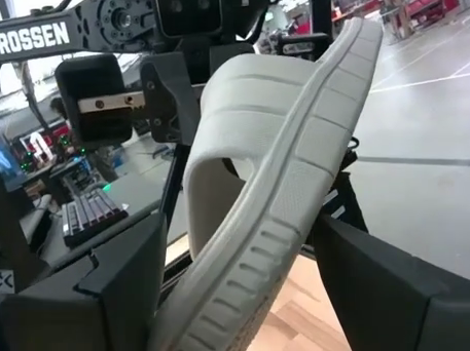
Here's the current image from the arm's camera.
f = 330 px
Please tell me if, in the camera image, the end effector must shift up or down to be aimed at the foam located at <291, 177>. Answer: up
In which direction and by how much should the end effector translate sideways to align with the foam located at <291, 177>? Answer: 1.1 centimetres right
